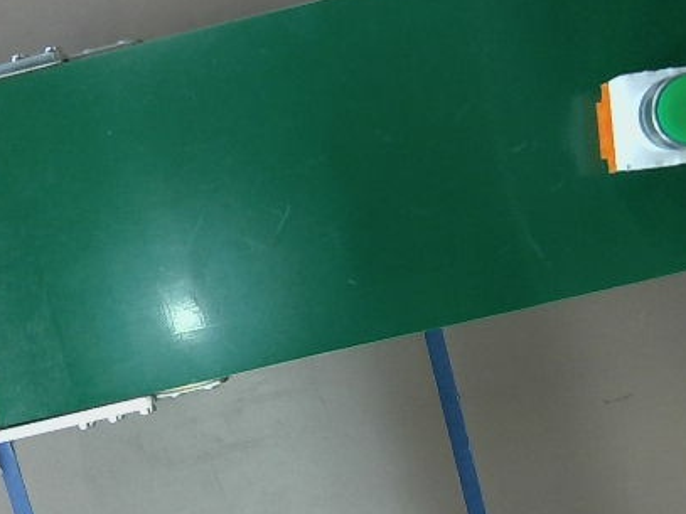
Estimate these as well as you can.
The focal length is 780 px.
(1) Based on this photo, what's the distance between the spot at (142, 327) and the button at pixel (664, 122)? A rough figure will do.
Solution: 9 inches.
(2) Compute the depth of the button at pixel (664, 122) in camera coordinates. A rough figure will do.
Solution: 12 inches.
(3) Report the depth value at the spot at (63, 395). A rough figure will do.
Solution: 14 inches.
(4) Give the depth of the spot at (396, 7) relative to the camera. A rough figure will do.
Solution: 13 inches.
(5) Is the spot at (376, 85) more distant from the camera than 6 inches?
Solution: Yep.
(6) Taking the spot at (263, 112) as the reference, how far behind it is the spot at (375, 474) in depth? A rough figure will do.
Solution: 3 inches.
